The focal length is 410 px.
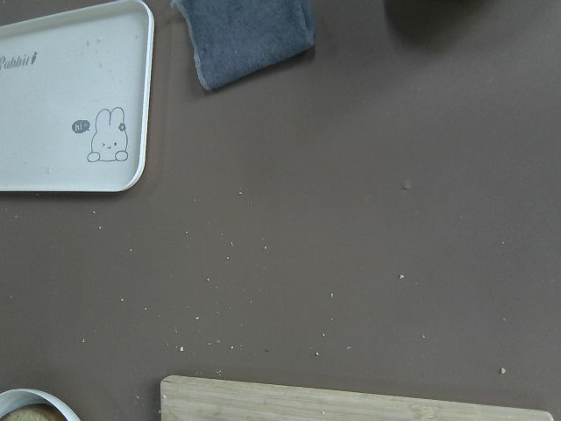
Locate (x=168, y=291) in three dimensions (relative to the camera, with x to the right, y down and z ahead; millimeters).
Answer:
(-117, 86, 422)

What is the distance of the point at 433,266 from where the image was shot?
331 mm

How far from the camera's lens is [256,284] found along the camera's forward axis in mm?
387

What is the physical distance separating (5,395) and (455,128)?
54.9cm

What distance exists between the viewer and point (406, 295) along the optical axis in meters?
0.34

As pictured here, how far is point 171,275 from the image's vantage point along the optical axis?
1.386 ft

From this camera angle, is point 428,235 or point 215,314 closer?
point 428,235

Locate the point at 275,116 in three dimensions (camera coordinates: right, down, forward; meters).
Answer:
(-0.006, -0.090, 0.393)

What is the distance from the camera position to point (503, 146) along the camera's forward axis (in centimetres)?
31.9

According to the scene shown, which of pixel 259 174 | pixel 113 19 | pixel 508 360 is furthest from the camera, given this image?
pixel 113 19

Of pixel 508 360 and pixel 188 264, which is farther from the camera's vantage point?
pixel 188 264

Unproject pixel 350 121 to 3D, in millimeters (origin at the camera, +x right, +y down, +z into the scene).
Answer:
(62, -79, 366)

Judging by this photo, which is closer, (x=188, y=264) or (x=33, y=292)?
(x=188, y=264)

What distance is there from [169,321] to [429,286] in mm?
257

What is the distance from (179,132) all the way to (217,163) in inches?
2.36

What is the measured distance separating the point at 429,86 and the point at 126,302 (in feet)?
1.22

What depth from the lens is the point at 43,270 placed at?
1.605ft

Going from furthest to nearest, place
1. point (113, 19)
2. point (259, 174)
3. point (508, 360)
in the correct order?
point (113, 19), point (259, 174), point (508, 360)

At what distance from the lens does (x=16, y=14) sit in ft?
1.79

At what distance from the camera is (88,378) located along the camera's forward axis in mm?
451

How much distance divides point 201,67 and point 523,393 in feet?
1.31

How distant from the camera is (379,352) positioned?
341 millimetres

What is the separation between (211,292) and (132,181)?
147mm
